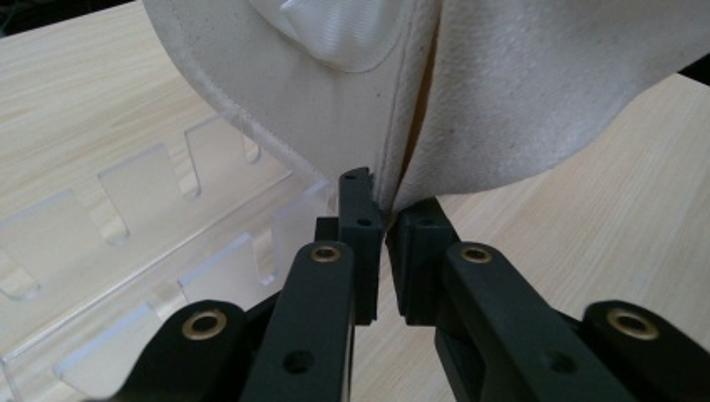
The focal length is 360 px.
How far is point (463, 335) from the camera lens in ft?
0.252

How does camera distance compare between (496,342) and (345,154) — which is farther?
(345,154)

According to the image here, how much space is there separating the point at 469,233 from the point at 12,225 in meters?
0.215

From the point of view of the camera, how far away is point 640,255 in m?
0.220

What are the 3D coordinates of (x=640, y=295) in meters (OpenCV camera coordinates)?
(0.161, 0.053, 0.204)

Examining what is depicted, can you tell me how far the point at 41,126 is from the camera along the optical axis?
0.823 ft

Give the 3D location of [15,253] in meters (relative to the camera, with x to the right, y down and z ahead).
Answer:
(-0.132, 0.020, 0.140)

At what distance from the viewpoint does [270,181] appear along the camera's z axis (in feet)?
0.754

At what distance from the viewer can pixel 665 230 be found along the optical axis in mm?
233

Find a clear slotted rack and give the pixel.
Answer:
[158, 243]

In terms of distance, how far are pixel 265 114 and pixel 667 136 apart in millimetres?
317

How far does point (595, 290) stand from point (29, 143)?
367mm

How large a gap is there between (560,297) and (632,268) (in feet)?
0.178

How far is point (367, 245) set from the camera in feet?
0.276

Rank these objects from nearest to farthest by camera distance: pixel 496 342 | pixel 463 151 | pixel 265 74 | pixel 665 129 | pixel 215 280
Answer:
1. pixel 496 342
2. pixel 463 151
3. pixel 215 280
4. pixel 265 74
5. pixel 665 129

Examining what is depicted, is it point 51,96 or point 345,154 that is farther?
point 51,96

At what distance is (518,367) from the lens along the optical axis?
0.163 feet

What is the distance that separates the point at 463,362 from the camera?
0.074 meters
